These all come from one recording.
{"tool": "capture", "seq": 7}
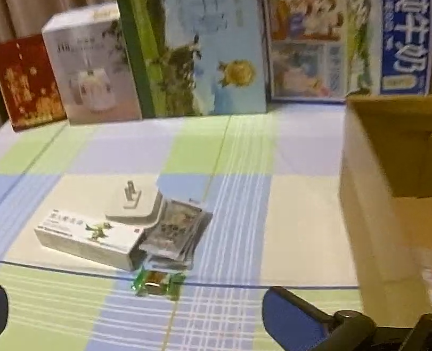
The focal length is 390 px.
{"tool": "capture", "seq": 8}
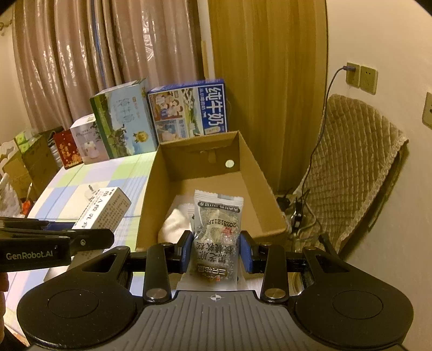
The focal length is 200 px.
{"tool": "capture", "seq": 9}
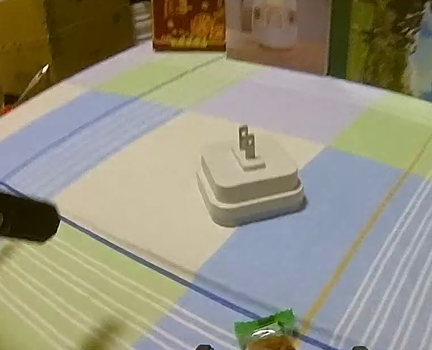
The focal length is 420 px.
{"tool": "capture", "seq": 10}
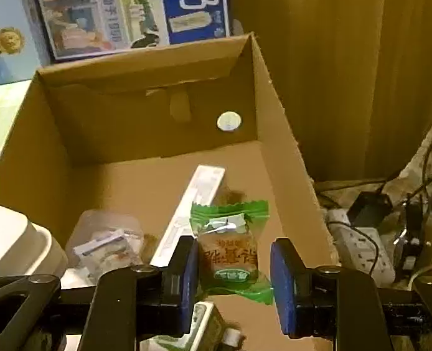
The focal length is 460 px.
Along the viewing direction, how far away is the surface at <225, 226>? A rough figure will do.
144 millimeters.
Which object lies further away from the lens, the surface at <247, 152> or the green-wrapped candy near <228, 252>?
The surface at <247, 152>.
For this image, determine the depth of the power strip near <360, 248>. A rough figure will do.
735 millimeters.
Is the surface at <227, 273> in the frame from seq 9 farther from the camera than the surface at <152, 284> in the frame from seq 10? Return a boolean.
True
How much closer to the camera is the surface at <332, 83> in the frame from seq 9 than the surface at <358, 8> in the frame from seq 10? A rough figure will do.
283 millimeters.
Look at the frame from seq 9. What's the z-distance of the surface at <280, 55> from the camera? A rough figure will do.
487 millimeters.
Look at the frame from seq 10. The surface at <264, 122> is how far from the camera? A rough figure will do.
433 millimeters.
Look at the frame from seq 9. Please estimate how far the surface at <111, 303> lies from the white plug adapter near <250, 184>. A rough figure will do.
108 millimeters.
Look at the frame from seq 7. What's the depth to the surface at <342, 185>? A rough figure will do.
430 millimeters.
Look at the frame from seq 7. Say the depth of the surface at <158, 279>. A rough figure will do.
371 millimeters.
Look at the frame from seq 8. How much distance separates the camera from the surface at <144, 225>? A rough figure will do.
308 millimeters.
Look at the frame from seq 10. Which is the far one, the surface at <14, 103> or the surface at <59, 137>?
The surface at <14, 103>.
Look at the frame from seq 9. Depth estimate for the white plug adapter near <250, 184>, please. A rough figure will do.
259 millimeters.
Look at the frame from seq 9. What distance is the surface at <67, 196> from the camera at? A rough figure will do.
312 millimeters.
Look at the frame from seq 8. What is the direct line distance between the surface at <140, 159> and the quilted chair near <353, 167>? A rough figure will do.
764 millimeters.
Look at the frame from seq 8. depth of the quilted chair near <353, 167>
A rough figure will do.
580 millimeters.
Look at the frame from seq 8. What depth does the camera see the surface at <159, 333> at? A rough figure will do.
40 millimeters.
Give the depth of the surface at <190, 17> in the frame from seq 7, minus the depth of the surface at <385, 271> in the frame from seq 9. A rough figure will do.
318 millimeters.
